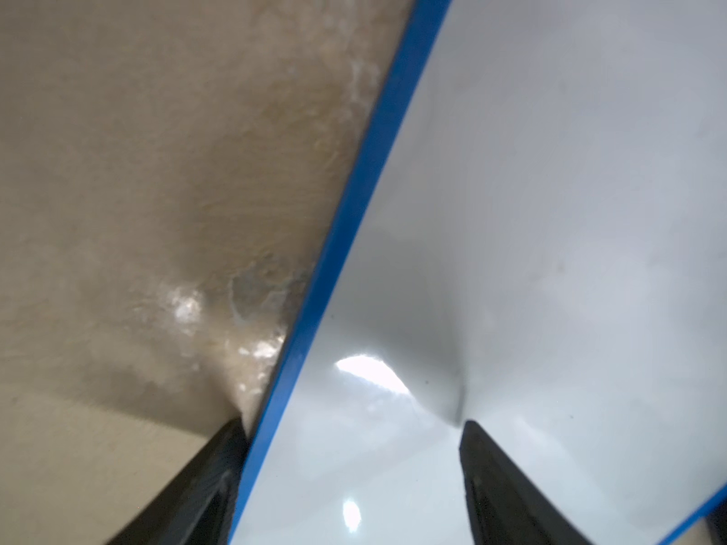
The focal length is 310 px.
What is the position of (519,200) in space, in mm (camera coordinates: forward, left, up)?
(72, -36, 16)

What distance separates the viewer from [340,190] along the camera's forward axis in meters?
0.07

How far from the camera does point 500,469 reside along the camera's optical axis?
74 mm

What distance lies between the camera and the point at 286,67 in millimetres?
58

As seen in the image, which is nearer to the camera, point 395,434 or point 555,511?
point 555,511

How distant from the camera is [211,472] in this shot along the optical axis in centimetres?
7.5

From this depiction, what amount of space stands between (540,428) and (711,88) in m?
0.10

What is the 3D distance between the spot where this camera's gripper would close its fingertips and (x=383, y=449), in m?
0.01

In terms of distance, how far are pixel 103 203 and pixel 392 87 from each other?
0.07 meters

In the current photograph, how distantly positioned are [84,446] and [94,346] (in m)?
0.04

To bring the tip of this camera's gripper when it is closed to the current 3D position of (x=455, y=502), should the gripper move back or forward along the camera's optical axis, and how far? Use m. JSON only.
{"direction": "forward", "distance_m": 0.024}

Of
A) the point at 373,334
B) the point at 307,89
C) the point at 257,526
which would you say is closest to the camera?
the point at 307,89

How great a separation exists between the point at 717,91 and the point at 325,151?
8.3 centimetres

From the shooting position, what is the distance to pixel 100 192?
2.49 inches

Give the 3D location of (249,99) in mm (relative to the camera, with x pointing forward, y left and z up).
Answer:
(60, 23, 33)

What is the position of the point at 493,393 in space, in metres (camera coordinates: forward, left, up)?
(0.100, -0.041, -0.036)

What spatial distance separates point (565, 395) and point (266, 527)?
112 millimetres

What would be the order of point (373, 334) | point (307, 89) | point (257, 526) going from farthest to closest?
point (257, 526) → point (373, 334) → point (307, 89)

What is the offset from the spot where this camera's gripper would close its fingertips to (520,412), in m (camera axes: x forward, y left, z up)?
(0.007, -0.055, 0.005)

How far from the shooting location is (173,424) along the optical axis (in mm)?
94

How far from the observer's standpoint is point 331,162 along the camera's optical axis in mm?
66

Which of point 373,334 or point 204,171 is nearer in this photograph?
point 204,171

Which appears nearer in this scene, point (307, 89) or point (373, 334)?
point (307, 89)

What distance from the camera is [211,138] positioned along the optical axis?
6.2 centimetres

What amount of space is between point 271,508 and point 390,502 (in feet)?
0.14

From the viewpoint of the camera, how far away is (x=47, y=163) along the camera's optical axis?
0.06 meters

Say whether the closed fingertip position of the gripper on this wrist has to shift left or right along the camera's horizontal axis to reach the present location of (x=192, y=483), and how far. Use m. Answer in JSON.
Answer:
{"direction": "left", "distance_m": 0.036}
